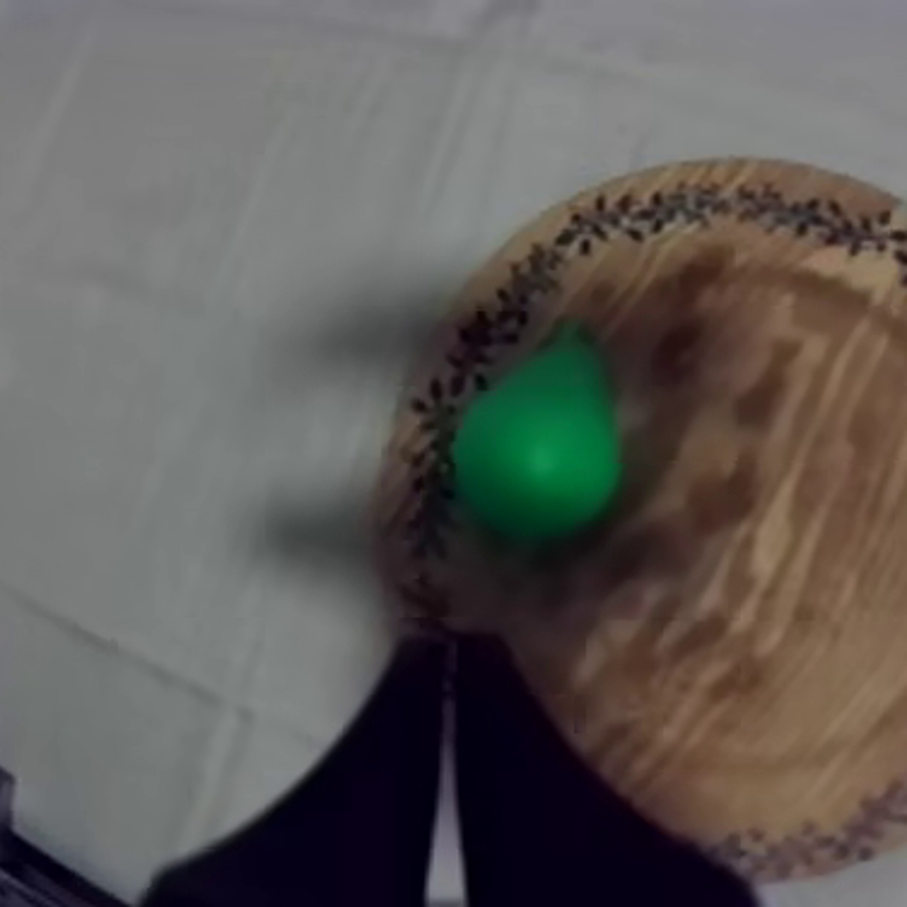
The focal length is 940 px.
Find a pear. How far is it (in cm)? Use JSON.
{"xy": [534, 440], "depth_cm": 34.0}
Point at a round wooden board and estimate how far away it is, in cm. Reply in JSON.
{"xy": [792, 640], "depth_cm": 37.0}
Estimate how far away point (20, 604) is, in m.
0.443
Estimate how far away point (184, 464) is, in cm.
42.8
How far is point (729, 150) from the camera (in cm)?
39.3
